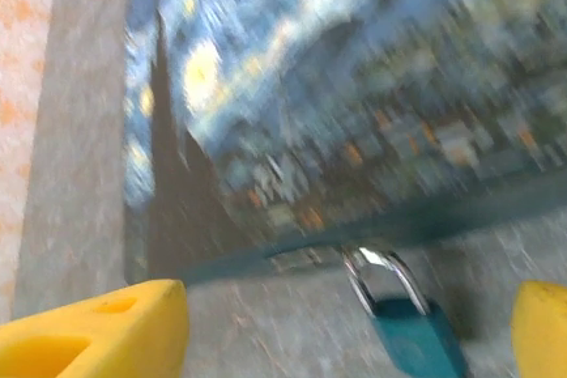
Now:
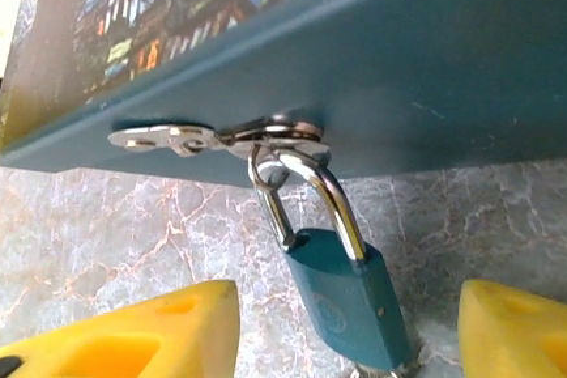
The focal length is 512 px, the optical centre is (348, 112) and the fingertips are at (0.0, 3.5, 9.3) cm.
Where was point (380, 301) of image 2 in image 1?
[444, 335]
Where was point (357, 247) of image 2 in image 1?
[424, 304]
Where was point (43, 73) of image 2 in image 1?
[189, 228]
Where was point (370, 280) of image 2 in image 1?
[436, 323]
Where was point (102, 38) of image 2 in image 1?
[261, 208]
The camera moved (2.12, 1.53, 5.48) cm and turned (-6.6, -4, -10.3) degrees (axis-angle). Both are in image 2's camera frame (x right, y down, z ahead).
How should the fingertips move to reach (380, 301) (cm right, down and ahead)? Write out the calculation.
Same point in image 1: (444, 335)
Lens distortion: small
Corrected for the turn = (444, 335) rotated by (6.6, 4, 10.3) degrees = (441, 286)
Disparity in x = 441 − 380 = 61 px
Pixels from centre = 441 − 348 = 93 px
Depth = (focal length × move right − pixels from centre × move ahead) / disparity = (512 × 2.12 − 93 × 5.48) / 61 = (1085.44 − 509.64) / 61 = 575.8 / 61 = 9.4 cm
Right of the camera = (x − centre x) × depth / focal length = (380 − 348) × 9.4 / 512 = 0.6 cm
Down from the camera = (y − centre y) × depth / focal length = (301 − 112) × 9.4 / 512 = 3.5 cm
Offset = (right, down, depth) − fingertips = (0.6, 3.5, 9.4) − (0.0, 3.5, 9.3) = (0.6, 0.0, 0.1) cm
Between the fingers? yes
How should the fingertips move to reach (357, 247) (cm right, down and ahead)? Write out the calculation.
Same point in image 1: (424, 304)
Lens distortion: small
Corrected for the turn = (424, 304) rotated by (6.6, 4, 10.3) degrees = (428, 254)
Disparity in x = 428 − 357 = 71 px
Pixels from centre = 428 − 348 = 80 px
Depth = (focal length × move right − pixels from centre × move ahead) / disparity = (512 × 2.12 − 80 × 5.48) / 71 = (1085.44 − 438.4) / 71 = 647.04 / 71 = 9.1 cm
Right of the camera = (x − centre x) × depth / focal length = (357 − 348) × 9.1 / 512 = 0.2 cm
Down from the camera = (y − centre y) × depth / focal length = (247 − 112) × 9.1 / 512 = 2.4 cm
Offset = (right, down, depth) − fingertips = (0.2, 2.4, 9.1) − (0.0, 3.5, 9.3) = (0.2, -1.1, -0.2) cm
Between the fingers? maybe
